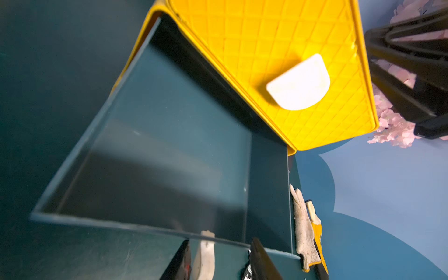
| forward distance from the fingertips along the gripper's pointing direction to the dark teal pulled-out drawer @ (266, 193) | 8 centimeters |
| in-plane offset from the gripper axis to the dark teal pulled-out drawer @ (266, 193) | right: 5 centimeters, down: 4 centimeters |
